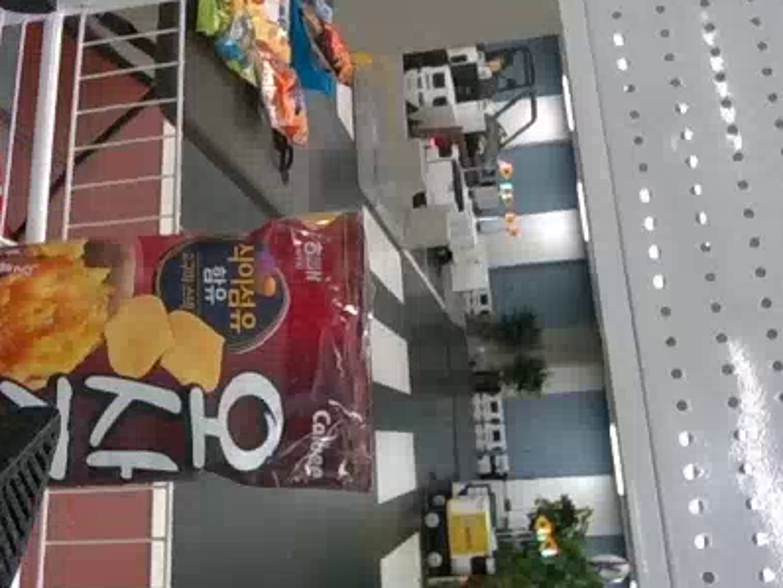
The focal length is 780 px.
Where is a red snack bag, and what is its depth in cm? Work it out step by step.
Pixel: (185, 352)
Opposite edges: (147, 236), (147, 478)
Size in pixels = 478 - 236 = 242 px
Actual size ~ 12.3 cm
Depth = focal length * actual size / size in pixels = 780 * 12.3 / 242 = 39.6 cm
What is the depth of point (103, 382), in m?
0.380
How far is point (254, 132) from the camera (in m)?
1.497
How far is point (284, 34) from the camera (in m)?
1.596
